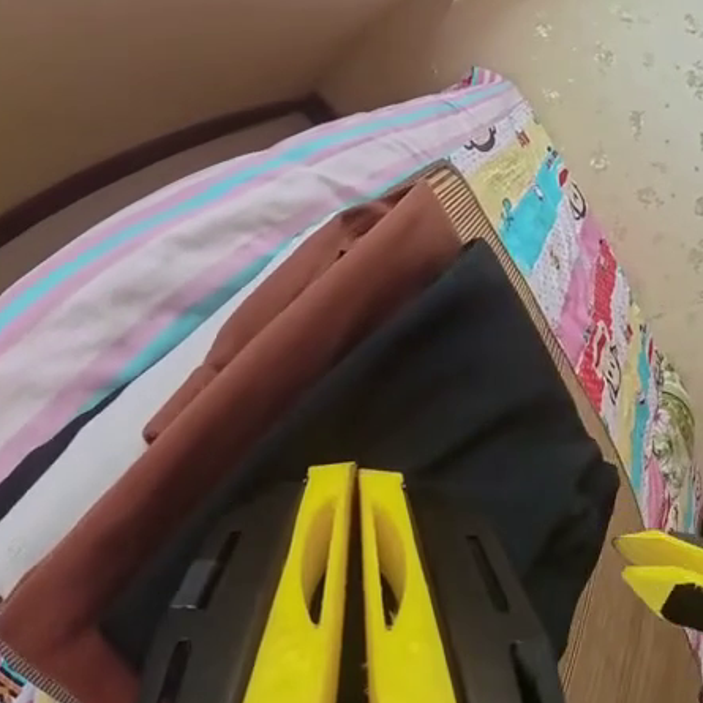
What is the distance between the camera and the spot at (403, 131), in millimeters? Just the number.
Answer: 756
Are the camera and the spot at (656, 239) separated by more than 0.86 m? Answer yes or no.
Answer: Yes.
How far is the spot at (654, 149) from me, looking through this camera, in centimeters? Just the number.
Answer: 122.1
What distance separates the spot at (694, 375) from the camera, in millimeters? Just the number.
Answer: 1497
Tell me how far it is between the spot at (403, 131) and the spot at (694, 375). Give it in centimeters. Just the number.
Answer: 154.0
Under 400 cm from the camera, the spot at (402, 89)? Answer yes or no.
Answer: Yes.
